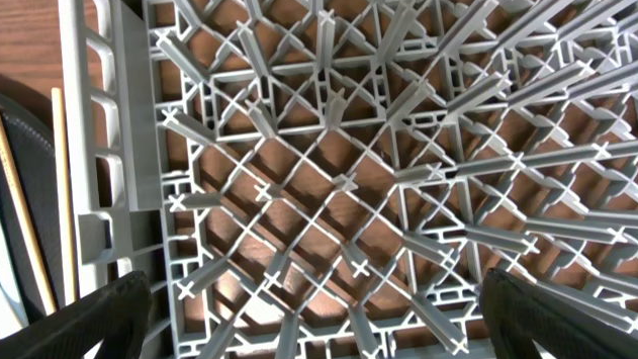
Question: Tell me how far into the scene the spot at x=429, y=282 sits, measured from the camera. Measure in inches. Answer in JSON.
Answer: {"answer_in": 11.1}

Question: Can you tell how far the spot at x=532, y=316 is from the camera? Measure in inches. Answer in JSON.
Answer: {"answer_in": 2.9}

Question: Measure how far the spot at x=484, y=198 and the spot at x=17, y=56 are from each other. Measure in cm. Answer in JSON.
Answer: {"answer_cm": 43.9}

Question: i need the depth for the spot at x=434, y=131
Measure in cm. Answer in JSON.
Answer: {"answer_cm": 28.2}

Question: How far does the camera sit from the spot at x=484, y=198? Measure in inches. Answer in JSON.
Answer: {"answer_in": 11.2}

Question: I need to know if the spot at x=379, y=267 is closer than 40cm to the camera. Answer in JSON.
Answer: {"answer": true}

